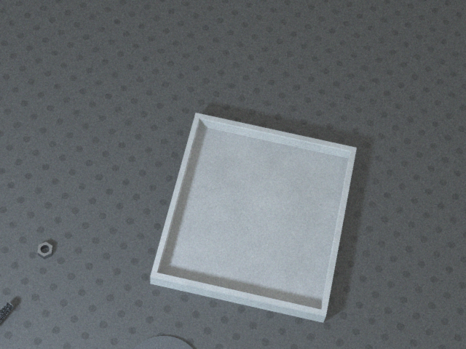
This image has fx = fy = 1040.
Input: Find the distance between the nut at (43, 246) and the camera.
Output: 1.19m
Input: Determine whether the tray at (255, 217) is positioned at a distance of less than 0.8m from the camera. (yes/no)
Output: No
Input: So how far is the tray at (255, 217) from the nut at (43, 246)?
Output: 0.25m
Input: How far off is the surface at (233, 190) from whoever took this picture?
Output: 1.25m
